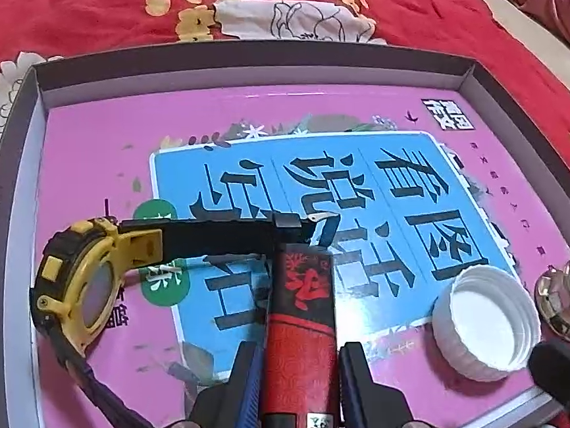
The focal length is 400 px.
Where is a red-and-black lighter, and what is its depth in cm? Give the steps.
Position in the image: (301, 386)
Edge pixels: (265, 352), (337, 355)
Size in pixels = sqrt((337 - 265)**2 + (355 - 352)**2) = 72 px
Actual size ~ 2.1 cm
Depth = focal length * actual size / size in pixels = 400 * 2.1 / 72 = 11.7 cm
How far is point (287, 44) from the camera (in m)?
0.217
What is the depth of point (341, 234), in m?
0.180
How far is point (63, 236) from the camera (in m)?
0.108
